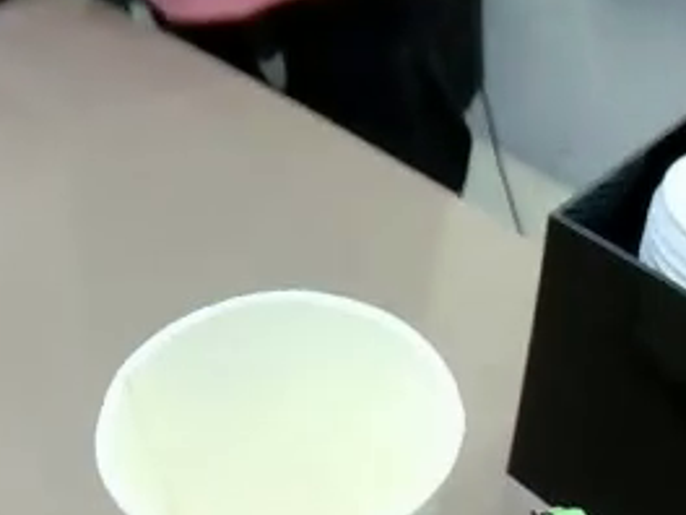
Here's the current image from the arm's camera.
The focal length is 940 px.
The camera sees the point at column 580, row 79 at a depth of 237 cm.
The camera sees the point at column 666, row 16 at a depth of 266 cm.
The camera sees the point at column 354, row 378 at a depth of 26 cm.
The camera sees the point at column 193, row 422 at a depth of 26 cm.
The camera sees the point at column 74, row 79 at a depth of 69 cm.
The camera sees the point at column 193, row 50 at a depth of 72 cm.
